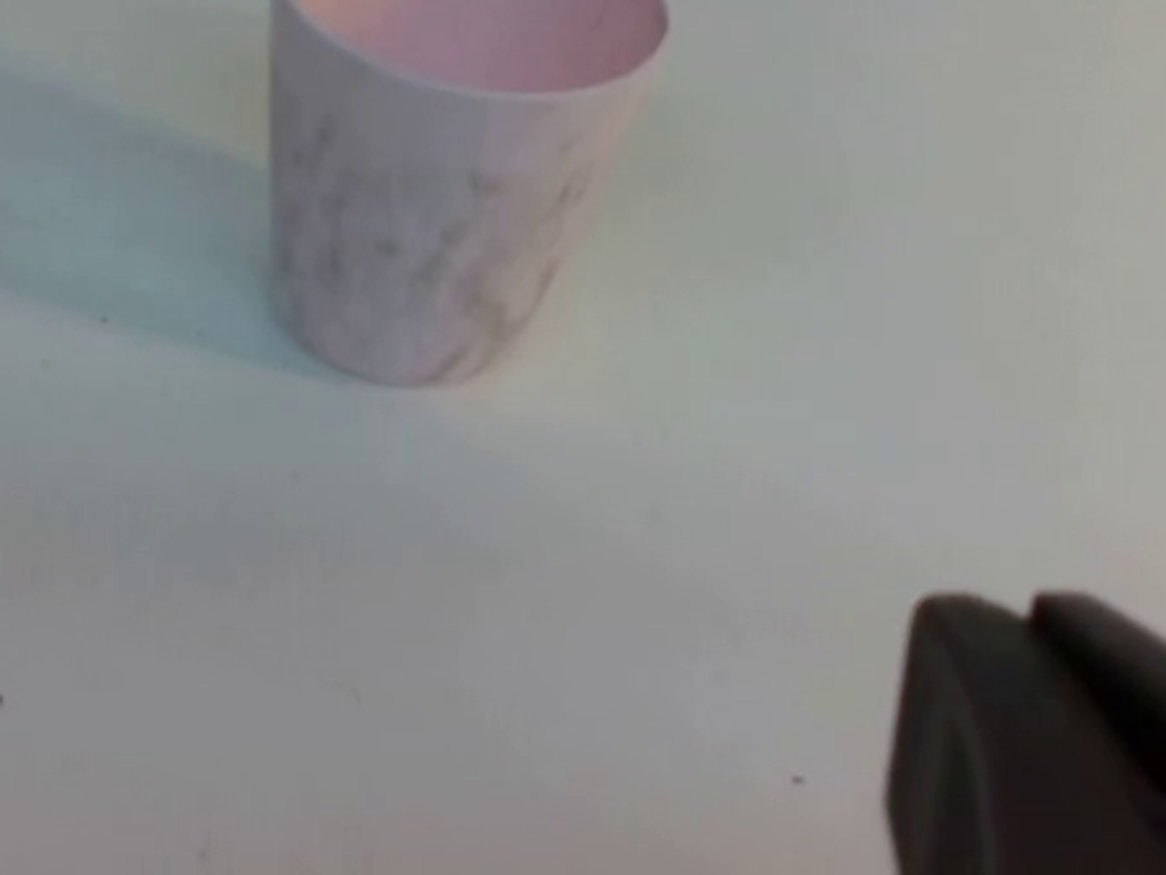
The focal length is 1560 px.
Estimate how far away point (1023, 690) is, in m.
0.10
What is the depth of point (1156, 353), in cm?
37.2
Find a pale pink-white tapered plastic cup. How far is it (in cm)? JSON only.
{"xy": [467, 37], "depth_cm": 32.4}
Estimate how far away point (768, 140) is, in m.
0.41
